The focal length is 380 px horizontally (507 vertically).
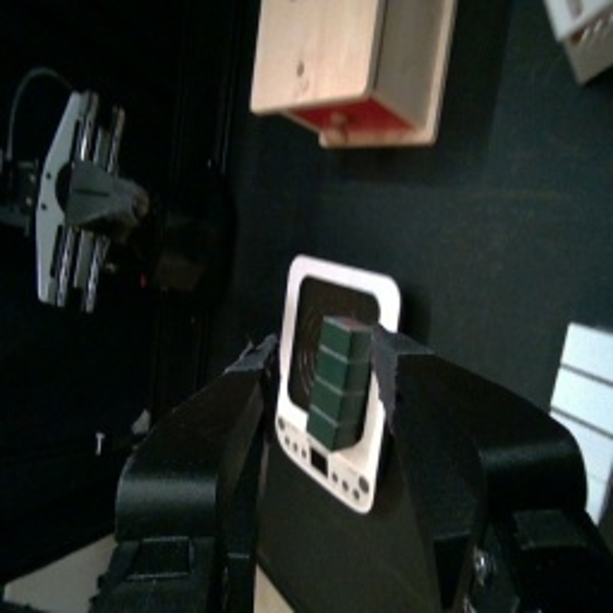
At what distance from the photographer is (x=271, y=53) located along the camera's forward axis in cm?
36.1

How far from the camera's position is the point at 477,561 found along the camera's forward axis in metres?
0.076

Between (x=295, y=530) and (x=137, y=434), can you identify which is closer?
(x=295, y=530)

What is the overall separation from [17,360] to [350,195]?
56.9 cm

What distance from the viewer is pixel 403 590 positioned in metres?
0.366

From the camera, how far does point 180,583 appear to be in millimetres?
66

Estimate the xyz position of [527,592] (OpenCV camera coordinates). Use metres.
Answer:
(0.037, 0.036, 0.062)

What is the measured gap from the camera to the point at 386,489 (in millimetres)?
382

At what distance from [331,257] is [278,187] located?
13.1 centimetres

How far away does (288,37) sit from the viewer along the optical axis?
34.1 cm

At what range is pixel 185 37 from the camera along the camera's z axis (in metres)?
0.688

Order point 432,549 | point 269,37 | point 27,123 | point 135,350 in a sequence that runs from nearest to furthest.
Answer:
point 432,549, point 269,37, point 27,123, point 135,350

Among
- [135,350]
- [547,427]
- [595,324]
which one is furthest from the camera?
[135,350]

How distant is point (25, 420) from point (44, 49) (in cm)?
44.1

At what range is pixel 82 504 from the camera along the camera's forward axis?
697 mm

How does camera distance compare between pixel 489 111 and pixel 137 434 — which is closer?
pixel 489 111

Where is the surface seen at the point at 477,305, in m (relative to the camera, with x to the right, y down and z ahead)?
(0.147, -0.001, 0.322)

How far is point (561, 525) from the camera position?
0.227 ft

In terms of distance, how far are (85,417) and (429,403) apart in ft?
2.454

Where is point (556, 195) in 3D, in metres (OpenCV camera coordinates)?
(0.189, -0.064, 0.281)

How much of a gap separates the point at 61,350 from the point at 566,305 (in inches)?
28.25

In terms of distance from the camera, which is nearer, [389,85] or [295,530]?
[389,85]

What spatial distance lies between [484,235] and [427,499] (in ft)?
0.846
